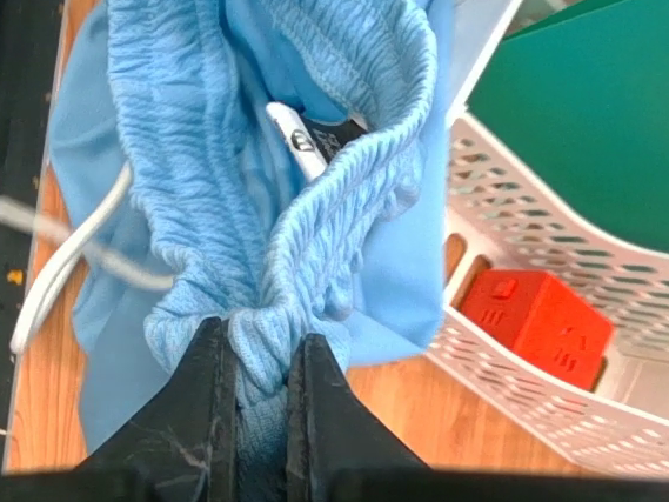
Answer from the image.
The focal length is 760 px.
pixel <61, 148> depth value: 34.8 cm
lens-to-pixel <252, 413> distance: 10.8 cm
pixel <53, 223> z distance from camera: 35.4 cm
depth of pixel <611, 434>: 39.0 cm
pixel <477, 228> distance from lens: 46.3 cm
